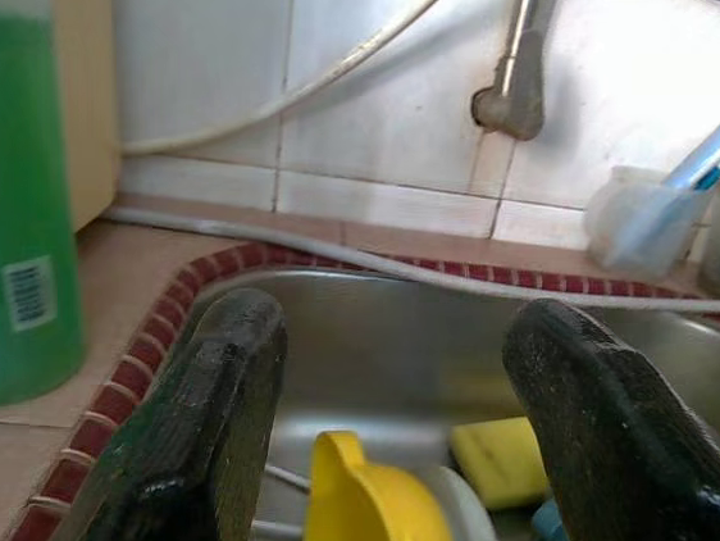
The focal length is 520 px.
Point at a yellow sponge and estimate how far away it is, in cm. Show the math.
Location: (499, 455)
Edge pixels: (488, 422), (511, 506)
Apparent span = √((511 - 488)² + (506 - 422)²) = 87 px
Physical span ≈ 6.6 cm
Distance from the camera = focal length × physical span / apparent span = 520 × 6.6 / 87 = 39.4 cm
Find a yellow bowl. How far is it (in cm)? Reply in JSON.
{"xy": [376, 532], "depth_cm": 24.6}
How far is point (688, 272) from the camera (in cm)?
42.2
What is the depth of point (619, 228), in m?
0.41
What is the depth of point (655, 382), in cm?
7.0
